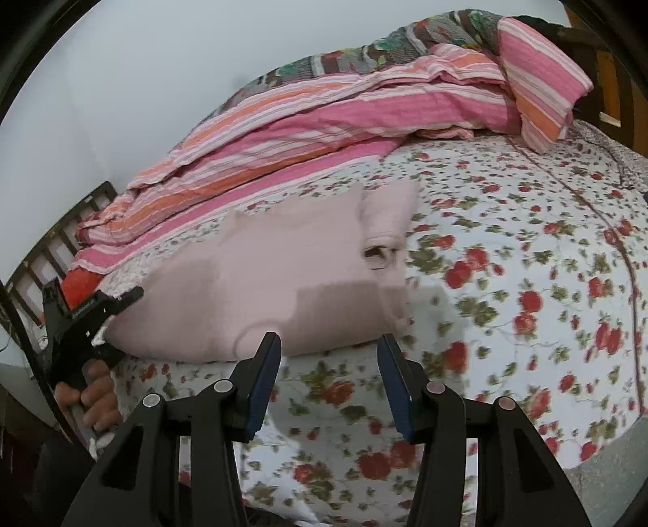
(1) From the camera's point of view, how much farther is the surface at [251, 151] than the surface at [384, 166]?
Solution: 89 millimetres
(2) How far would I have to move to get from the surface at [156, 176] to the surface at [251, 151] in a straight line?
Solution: 329 millimetres
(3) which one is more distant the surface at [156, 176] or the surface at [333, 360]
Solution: the surface at [156, 176]
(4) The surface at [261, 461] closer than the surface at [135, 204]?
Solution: yes
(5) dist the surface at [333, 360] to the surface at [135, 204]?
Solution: 834 millimetres
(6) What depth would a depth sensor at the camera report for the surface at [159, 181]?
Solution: 555 millimetres
